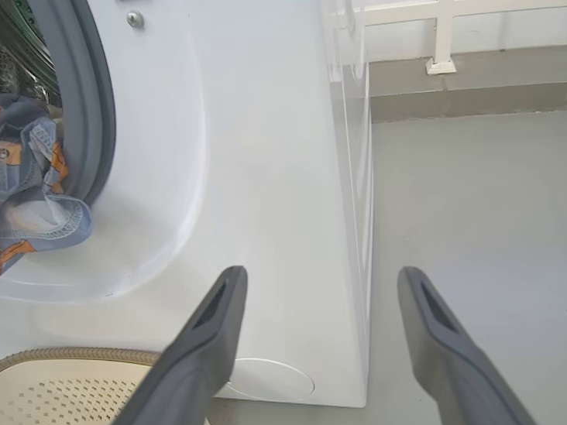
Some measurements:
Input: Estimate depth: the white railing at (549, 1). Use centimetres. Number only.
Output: 77.0
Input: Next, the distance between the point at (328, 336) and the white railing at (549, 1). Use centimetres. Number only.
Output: 90.6
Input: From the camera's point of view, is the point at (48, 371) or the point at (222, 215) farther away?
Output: point at (48, 371)
